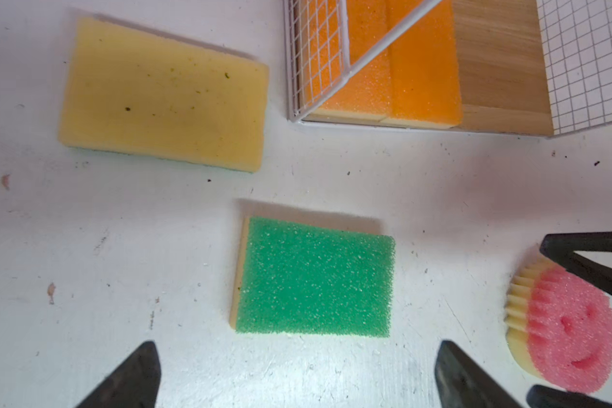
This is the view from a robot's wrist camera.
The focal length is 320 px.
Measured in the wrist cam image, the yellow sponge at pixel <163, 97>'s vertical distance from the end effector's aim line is 0.040 m up.
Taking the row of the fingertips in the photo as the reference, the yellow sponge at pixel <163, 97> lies above it.
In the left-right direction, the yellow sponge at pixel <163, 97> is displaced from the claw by 0.079 m to the left.
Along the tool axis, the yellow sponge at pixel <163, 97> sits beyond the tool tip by 0.137 m.
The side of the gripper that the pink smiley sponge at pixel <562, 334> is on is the right.
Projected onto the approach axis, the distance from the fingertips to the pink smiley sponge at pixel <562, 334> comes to 0.127 m.
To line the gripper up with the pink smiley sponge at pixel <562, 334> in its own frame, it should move 0.230 m to the right and 0.150 m down.
